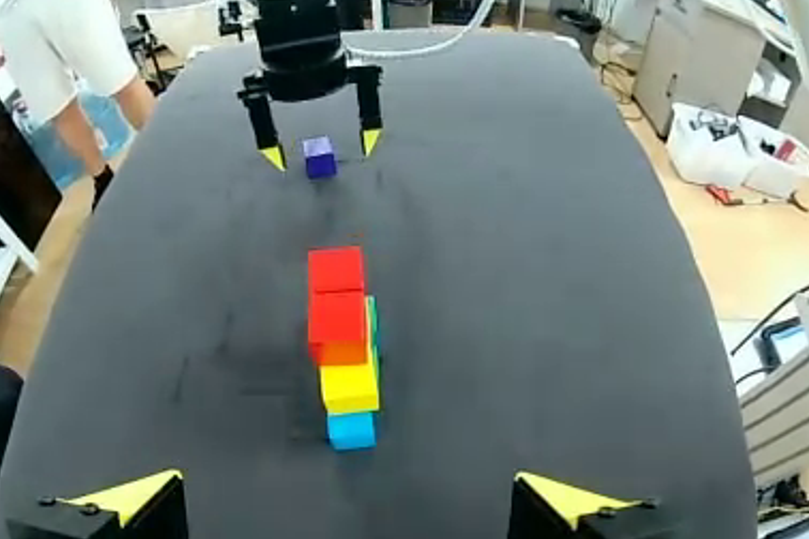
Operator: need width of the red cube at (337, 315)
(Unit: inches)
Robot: Maybe 1.2 inches.
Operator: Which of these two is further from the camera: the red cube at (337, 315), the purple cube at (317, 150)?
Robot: The purple cube is farther.
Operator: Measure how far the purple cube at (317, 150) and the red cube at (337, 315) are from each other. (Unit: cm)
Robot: They're about 27.3 centimetres apart.
